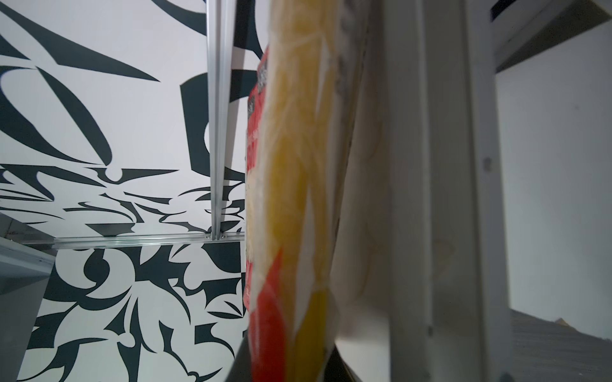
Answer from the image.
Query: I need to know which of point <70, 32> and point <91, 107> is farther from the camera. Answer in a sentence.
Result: Point <91, 107> is the more distant one.
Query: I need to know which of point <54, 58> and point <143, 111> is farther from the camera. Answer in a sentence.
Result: Point <143, 111> is the more distant one.
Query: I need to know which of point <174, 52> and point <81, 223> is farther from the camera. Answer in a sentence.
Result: Point <81, 223> is the more distant one.
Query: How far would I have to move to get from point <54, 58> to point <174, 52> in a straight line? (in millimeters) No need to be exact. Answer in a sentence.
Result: It comes to 145 mm.
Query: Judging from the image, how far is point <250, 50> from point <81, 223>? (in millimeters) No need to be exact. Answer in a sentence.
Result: It comes to 770 mm.
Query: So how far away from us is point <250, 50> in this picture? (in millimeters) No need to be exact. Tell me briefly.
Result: About 307 mm.
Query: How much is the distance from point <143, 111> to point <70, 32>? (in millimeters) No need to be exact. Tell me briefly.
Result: Close to 120 mm.
